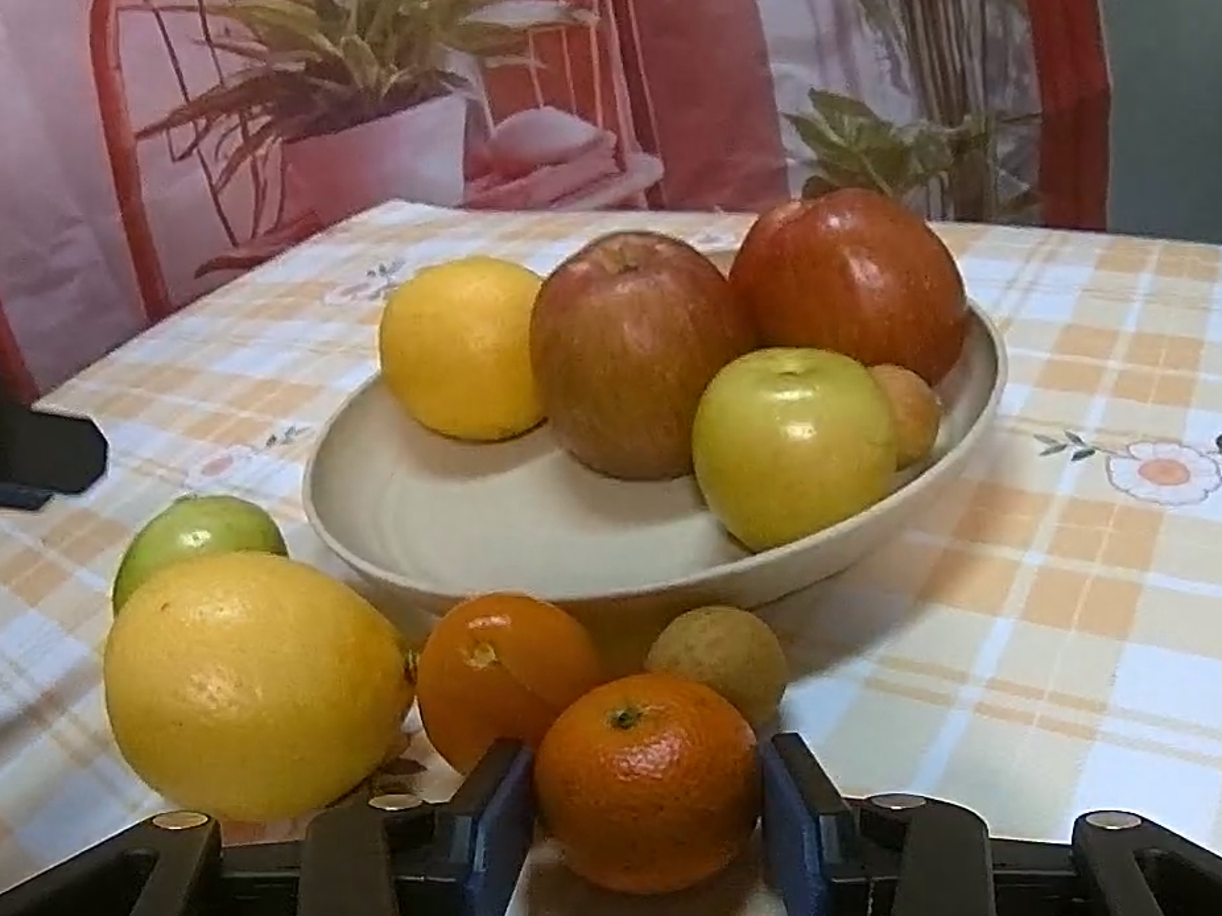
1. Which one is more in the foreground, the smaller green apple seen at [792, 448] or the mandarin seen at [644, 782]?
The mandarin.
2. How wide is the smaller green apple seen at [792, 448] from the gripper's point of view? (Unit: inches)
About 1.8 inches.
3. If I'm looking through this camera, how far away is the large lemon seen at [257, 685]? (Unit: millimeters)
About 168 millimeters.
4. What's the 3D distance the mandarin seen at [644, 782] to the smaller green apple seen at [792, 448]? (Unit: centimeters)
About 9.7 centimeters.
